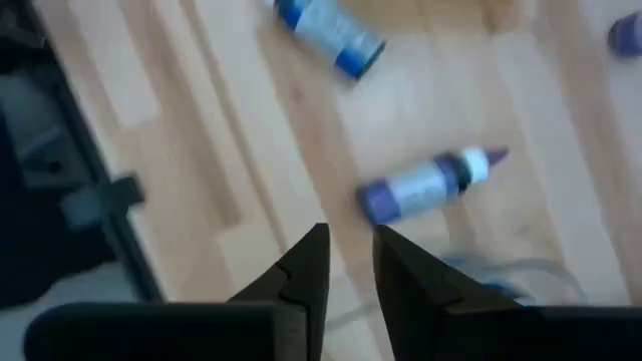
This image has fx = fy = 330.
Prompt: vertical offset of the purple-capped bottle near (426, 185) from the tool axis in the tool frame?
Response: The TCP, moving up or down in the gripper frame to center on the purple-capped bottle near (426, 185), needs to go 28mm down.

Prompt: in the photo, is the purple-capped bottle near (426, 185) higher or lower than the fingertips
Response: The purple-capped bottle near (426, 185) is higher in the photo.

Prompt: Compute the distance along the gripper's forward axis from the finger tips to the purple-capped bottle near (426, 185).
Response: The forward distance from the fingertips along the approach axis to the purple-capped bottle near (426, 185) is 119mm.

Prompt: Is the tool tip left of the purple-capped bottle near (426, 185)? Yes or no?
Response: yes

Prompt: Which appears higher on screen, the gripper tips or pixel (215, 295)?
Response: In the picture, the gripper tips appear higher than pixel (215, 295).

